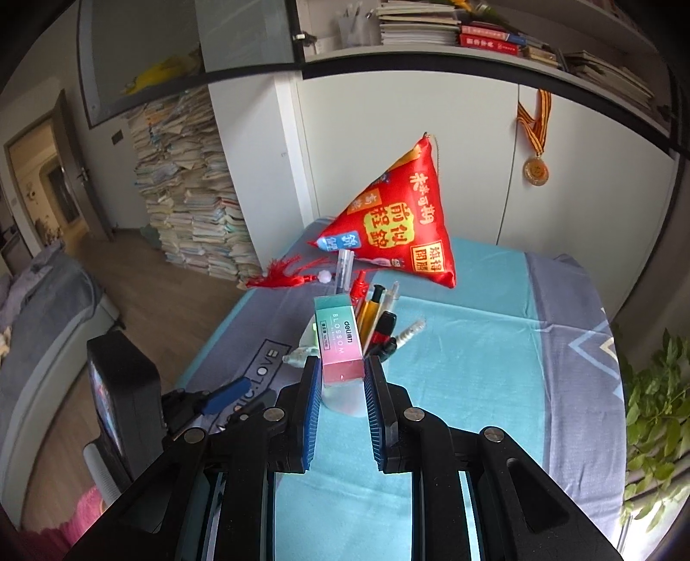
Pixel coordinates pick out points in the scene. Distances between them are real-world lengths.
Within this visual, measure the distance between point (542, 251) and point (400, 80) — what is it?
55.5cm

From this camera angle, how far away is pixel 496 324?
0.995 ft

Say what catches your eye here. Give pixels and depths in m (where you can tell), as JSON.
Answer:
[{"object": "plant", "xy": [651, 413]}, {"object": "cup", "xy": [345, 399], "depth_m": 0.226}, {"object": "pink-and-teal eraser", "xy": [338, 343], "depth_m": 0.123}]

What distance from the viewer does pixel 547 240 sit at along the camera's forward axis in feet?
1.747

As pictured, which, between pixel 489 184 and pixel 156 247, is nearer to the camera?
pixel 489 184

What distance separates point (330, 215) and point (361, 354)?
702 millimetres

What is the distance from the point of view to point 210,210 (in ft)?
3.254

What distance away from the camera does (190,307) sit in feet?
3.845

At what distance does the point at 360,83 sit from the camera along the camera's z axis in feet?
1.524

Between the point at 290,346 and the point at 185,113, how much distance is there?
3.178 ft

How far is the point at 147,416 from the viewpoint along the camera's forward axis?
0.302 feet

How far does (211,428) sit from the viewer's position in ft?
0.791

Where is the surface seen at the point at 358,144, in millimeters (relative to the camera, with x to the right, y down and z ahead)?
(40, -371, 580)

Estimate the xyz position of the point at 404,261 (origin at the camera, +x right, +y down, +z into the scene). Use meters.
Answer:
(0.084, -0.046, 0.352)

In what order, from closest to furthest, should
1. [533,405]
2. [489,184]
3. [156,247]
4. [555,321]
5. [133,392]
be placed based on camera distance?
[133,392], [533,405], [555,321], [489,184], [156,247]

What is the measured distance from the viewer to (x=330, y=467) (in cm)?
21.3

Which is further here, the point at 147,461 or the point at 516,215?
the point at 516,215

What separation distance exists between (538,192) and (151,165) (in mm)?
1526
